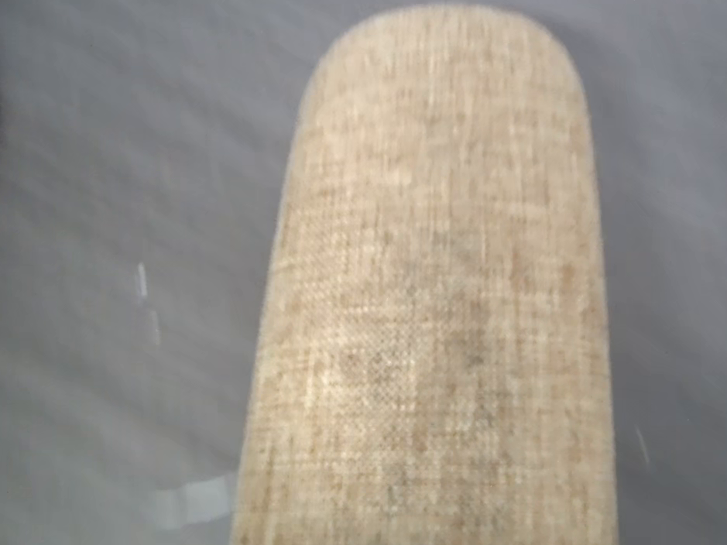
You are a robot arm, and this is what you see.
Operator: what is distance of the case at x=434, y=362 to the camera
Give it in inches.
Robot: 3.0
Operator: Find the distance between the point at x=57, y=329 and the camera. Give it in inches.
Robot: 5.8
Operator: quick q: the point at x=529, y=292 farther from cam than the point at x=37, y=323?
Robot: no
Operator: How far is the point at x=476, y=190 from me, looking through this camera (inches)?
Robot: 3.5
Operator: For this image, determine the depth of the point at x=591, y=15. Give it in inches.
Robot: 5.8
